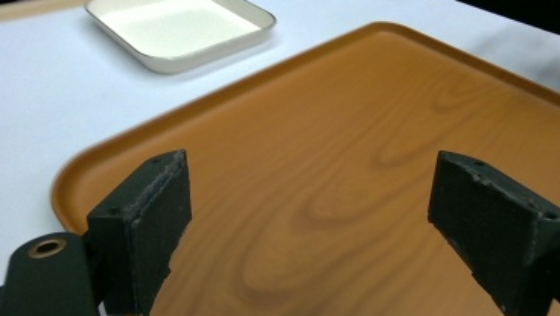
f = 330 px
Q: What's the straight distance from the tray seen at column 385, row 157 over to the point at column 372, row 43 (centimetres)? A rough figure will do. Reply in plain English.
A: About 18 centimetres, straight-line.
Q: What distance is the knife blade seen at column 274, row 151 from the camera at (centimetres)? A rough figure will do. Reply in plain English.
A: This photo doesn't show any knife blade.
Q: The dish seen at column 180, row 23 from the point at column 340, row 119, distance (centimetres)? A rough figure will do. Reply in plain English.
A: I'd say 22 centimetres.
